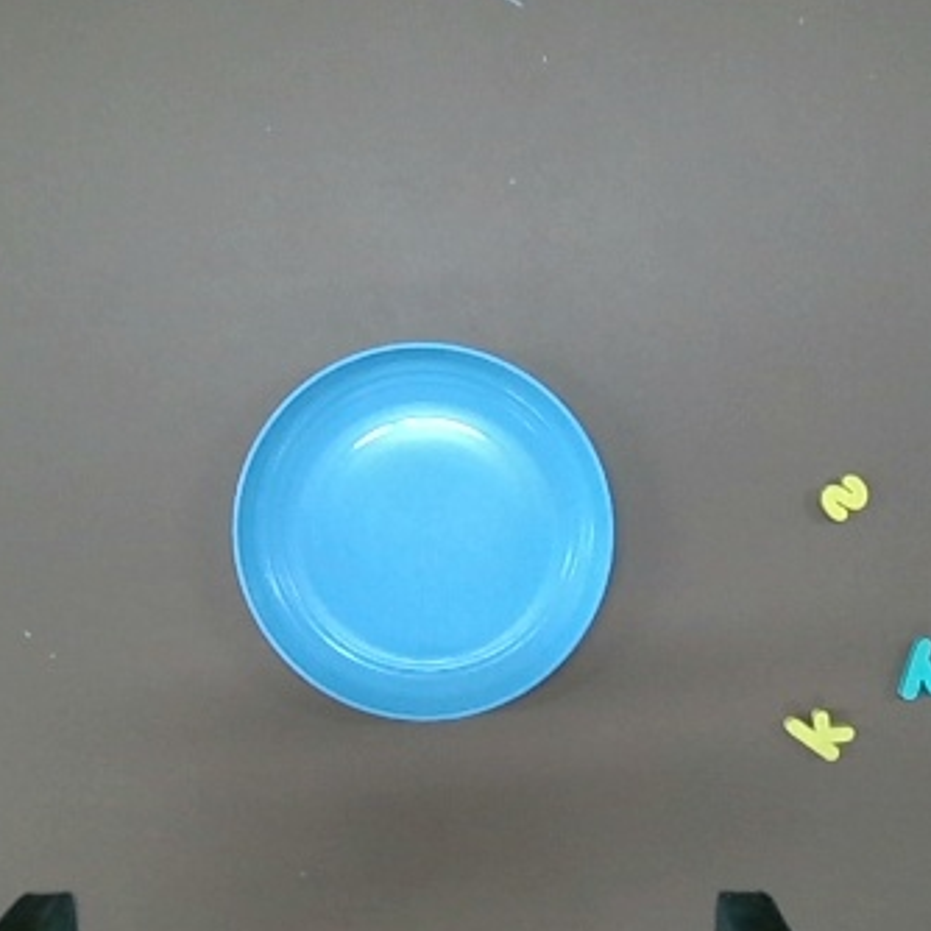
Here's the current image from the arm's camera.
> How much is the width of the blue plate at (425, 517)?
Options: 11.6 centimeters | 6.8 centimeters | 4.0 centimeters | 19.6 centimeters
19.6 centimeters
> Along the viewing direction, how far away is the blue plate at (425, 517)?
Options: 86.1 centimeters | 190.2 centimeters | 57.9 centimeters | 127.9 centimeters
57.9 centimeters
